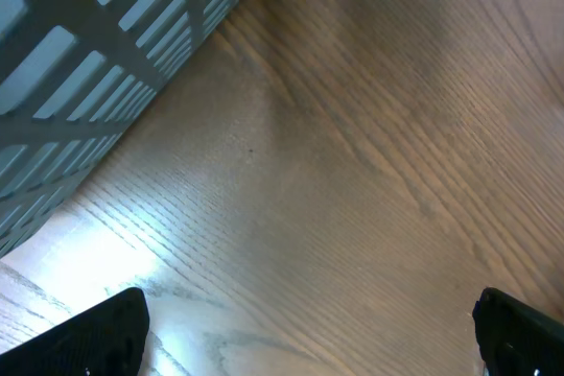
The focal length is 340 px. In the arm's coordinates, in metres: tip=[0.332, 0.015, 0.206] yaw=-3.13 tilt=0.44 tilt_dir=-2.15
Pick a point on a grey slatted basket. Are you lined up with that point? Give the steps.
Grey slatted basket: at (77, 59)
Spot straight below the gripper: (245, 203)
Offset right in the image ≈ -0.068 m
Offset up in the image ≈ 0.074 m
Image right, in the arm's axes = (cos(yaw), sin(yaw)) = (cos(-3.13), sin(-3.13)) = (-1.000, -0.012)
Image up, in the arm's axes = (-sin(yaw), cos(yaw)) = (0.012, -1.000)
Move = offset right × image right + offset up × image up = -0.068 × (-1.000, -0.012) + 0.074 × (0.012, -1.000) = (0.069, -0.073) m
Goal = tip + move = (0.332, 0.015) + (0.069, -0.073) = (0.401, -0.058) m
Distance to move = √(0.069² + (-0.073)²) = 0.100 m
Lined up (within 0.02 m)? 0.100 ≥ 0.02, so no
